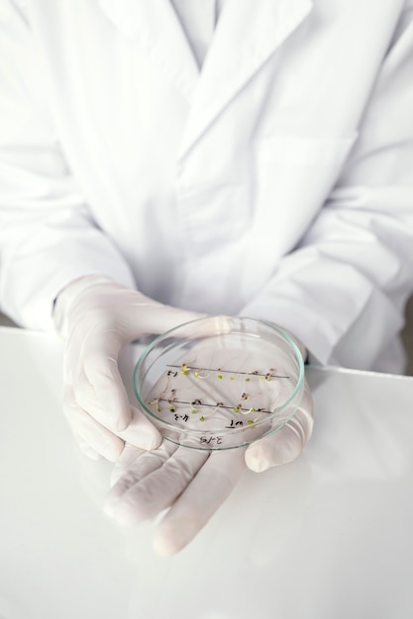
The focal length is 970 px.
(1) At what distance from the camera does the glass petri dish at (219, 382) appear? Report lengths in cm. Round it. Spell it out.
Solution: fifty-seven centimetres
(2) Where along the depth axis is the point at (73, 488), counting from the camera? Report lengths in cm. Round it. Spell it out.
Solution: fifty-four centimetres
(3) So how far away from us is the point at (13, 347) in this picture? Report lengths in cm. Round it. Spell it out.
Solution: sixty-six centimetres
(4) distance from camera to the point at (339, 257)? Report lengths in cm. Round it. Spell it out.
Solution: seventy-two centimetres
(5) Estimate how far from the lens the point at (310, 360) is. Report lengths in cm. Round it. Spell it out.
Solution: sixty-four centimetres
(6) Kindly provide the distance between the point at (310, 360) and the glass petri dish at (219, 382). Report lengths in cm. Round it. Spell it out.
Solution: ten centimetres
